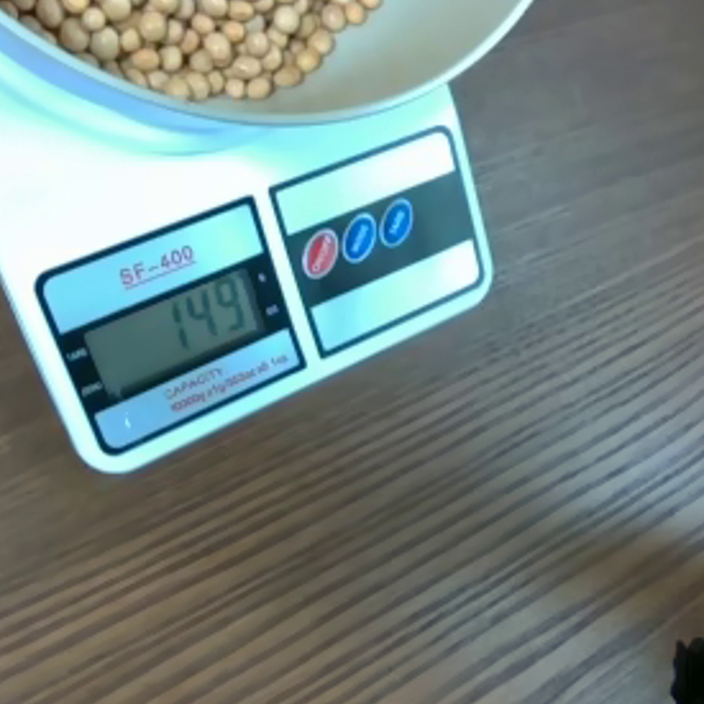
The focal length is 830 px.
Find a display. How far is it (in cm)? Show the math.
Location: (175, 331)
Edges: (98, 366), (251, 302)
Size in the image = √((251 - 98)² + (366 - 302)²) = 166 px
Physical size ≈ 4.9 cm
Depth = focal length · physical size / size in the image = 830 · 4.9 / 166 = 24.5 cm
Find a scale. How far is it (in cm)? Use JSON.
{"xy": [226, 257], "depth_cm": 24.3}
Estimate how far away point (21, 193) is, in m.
0.216
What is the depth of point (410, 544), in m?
0.299
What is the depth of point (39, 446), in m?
0.244
